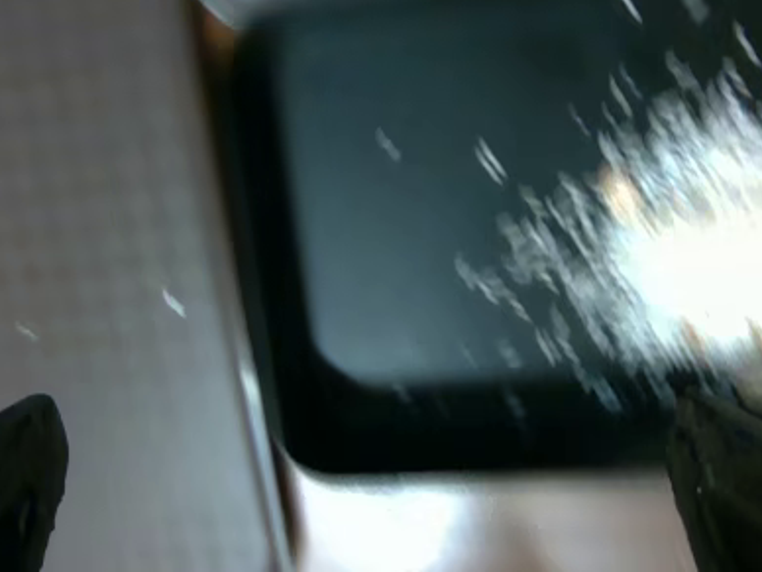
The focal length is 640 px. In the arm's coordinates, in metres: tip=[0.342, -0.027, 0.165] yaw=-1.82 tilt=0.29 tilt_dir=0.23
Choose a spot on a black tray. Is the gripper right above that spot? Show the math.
Black tray: at (444, 57)
Where the gripper would land: (413, 226)
Offset right in the picture ~ 0.011 m
Offset up in the picture ~ 0.068 m
Picture right, in the arm's axes = (cos(yaw), sin(yaw)) = (cos(-1.82), sin(-1.82)) = (-0.247, -0.969)
Picture up, in the arm's axes = (-sin(yaw), cos(yaw)) = (0.969, -0.247)
Move = offset right * picture right + offset up * picture up = 0.011 * (-0.247, -0.969) + 0.068 * (0.969, -0.247) = (0.063, -0.027) m
Goal = tip + move = (0.342, -0.027) + (0.063, -0.027) = (0.405, -0.054) m
Distance to move = sqrt(0.063**2 + (-0.027)**2) = 0.069 m
Lined up (within 0.02 m)? 0.069 >= 0.02, so no
